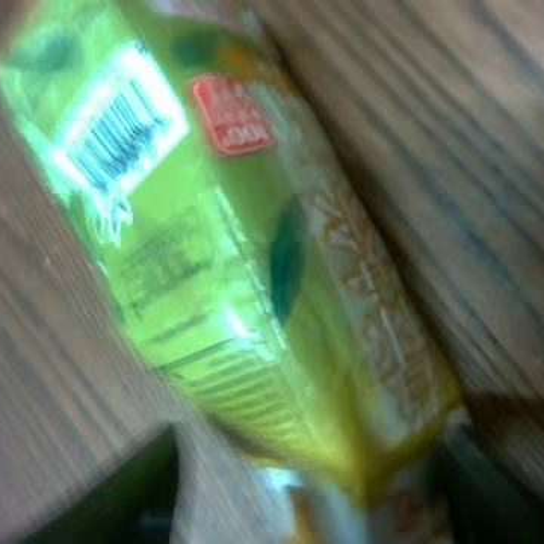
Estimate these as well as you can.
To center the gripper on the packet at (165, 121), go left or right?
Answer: left
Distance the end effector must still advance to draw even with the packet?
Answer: around 0.4 in
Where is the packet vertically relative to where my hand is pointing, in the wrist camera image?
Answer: 2.4 in up
